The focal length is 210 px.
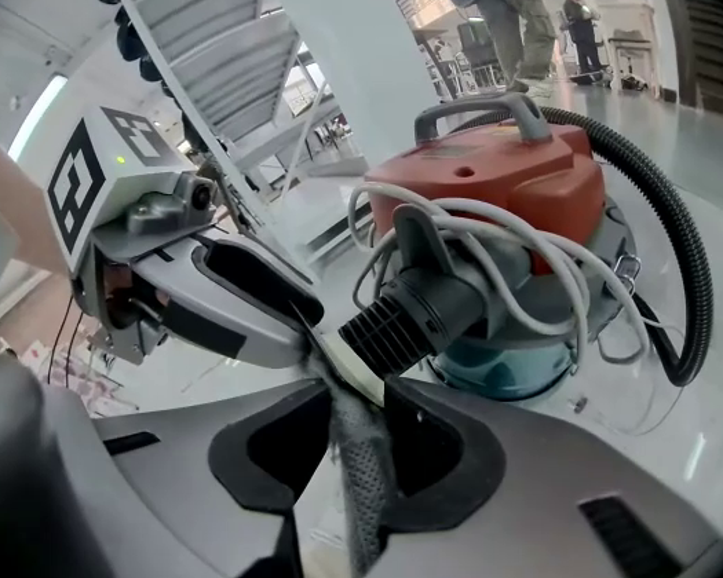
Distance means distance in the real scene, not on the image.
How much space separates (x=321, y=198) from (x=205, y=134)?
76.9 cm

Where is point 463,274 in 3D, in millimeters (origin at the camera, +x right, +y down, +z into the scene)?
(61, -8, 117)

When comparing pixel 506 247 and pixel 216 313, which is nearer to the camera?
pixel 216 313

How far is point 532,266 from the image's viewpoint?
12.4 cm

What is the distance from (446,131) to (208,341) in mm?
837

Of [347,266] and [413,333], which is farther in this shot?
[347,266]

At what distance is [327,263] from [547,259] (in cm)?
95.4

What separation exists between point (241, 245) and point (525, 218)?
0.193m

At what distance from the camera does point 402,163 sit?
167 millimetres

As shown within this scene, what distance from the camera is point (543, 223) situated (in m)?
0.098

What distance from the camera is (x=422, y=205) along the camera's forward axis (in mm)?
114

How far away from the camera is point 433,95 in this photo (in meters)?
0.496

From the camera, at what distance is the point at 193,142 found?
627mm

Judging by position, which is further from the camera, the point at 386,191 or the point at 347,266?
the point at 347,266

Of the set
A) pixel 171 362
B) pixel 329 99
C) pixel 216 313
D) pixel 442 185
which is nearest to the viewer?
pixel 216 313

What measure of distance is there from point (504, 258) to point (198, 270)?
0.178 m

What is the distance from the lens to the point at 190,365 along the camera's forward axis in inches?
36.63

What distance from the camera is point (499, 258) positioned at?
11.6 cm

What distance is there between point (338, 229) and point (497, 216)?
0.872 meters

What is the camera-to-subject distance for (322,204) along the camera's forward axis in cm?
108.8

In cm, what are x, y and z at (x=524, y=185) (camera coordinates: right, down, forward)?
(9.7, -6.1, 9.6)

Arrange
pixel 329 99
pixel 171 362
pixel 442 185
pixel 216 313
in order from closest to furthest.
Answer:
pixel 216 313, pixel 442 185, pixel 329 99, pixel 171 362

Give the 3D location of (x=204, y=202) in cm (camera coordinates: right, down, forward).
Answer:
(-11.0, -5.9, 11.7)
